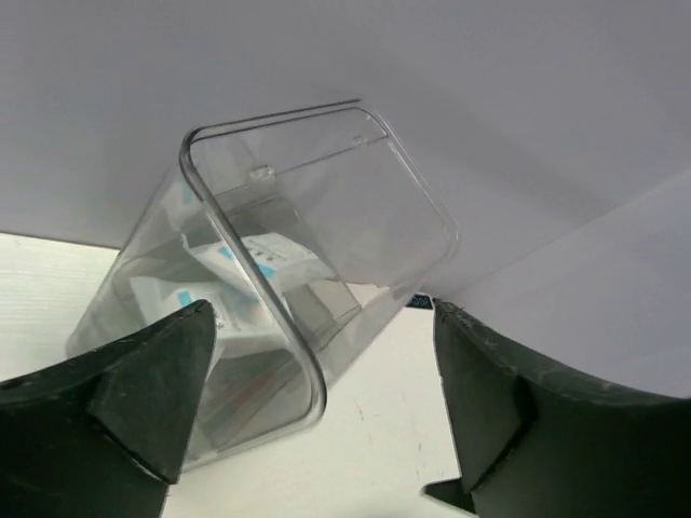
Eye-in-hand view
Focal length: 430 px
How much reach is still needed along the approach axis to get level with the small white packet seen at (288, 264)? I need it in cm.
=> Approx. 19.8 cm.
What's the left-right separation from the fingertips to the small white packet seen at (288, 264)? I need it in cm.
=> Left by 4.7 cm.
